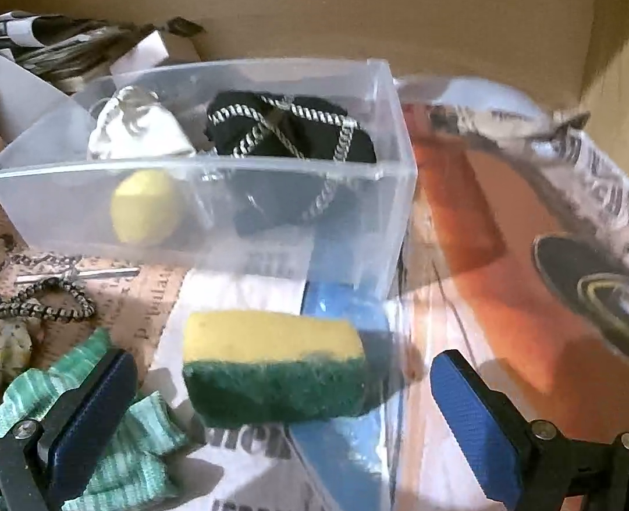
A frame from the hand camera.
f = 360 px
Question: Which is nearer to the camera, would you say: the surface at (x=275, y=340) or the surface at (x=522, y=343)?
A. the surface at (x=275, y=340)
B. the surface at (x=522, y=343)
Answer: A

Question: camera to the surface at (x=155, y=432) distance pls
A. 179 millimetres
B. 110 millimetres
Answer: B

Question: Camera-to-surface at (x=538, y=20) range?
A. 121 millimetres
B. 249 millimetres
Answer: B

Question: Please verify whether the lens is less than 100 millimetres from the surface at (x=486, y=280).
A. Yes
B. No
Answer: B

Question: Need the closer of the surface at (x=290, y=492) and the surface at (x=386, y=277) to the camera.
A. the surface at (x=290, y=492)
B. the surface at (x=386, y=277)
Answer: A

